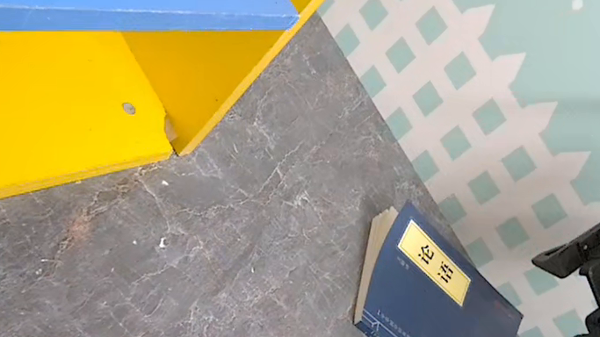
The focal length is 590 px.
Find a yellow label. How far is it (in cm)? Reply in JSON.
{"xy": [418, 247], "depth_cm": 54.9}
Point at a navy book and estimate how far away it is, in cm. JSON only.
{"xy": [430, 309], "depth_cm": 53.4}
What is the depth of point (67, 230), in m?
0.345
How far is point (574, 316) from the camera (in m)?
0.675
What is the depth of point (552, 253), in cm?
51.2
